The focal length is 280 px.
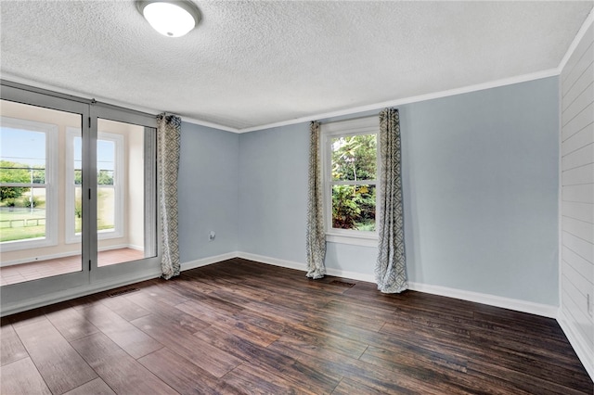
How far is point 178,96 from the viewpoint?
3479mm

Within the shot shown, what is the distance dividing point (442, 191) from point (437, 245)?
2.16 feet

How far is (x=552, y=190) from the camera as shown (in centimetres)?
276

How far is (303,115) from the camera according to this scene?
14.3ft

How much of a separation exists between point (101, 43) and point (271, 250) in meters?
3.65

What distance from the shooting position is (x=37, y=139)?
3.18m

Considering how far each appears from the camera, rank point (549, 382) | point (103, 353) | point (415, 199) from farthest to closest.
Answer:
point (415, 199) > point (103, 353) > point (549, 382)

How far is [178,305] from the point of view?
3.12 m

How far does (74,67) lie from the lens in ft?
8.60

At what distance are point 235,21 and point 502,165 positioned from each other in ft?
9.84

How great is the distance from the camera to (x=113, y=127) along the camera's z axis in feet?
12.2

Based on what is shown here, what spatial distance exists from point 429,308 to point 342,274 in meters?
1.35

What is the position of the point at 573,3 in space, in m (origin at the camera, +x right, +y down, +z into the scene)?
(1.75, -1.23, 1.74)

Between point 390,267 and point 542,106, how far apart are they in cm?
234

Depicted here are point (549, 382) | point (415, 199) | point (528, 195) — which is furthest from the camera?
point (415, 199)

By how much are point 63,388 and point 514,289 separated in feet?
13.2

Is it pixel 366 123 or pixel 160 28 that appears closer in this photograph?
pixel 160 28

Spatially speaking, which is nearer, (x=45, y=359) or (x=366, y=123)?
(x=45, y=359)

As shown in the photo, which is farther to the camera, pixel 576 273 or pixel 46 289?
pixel 46 289

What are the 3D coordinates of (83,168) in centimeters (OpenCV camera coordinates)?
(-265, -36, 341)

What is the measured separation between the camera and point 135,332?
252 centimetres

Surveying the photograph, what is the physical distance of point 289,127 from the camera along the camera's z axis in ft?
15.4

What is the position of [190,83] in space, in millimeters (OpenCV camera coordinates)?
(-1176, -1258, 3051)
